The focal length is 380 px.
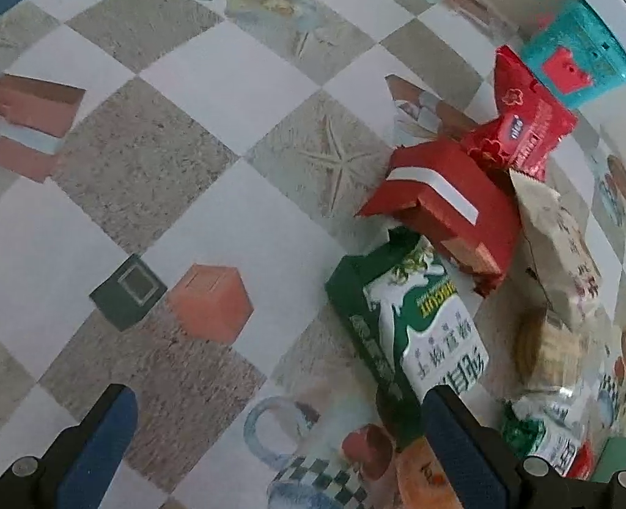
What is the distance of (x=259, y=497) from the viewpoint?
123 mm

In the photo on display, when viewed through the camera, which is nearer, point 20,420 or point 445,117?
point 20,420

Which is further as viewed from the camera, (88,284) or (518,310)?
(518,310)

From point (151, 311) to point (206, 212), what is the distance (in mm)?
44

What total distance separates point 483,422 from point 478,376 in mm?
45

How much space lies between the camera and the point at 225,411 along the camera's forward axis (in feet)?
0.418

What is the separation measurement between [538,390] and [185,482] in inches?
7.09

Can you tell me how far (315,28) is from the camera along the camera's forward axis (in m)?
0.190

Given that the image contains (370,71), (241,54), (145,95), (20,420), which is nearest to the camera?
(20,420)

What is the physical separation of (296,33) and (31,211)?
0.531 feet

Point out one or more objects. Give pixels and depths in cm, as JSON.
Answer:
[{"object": "green-white packet", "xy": [407, 317], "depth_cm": 13.3}, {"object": "red pack", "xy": [450, 207], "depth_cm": 15.1}]

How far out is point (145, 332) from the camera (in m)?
0.125

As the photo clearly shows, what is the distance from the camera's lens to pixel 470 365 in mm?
140

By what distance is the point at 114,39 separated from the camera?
0.489 feet

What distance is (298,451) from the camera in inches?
5.22

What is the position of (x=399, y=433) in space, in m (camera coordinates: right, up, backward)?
(0.039, -0.076, -0.146)

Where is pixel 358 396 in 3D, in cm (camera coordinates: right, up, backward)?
(2.0, -5.8, -14.6)

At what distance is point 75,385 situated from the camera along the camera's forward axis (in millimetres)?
111
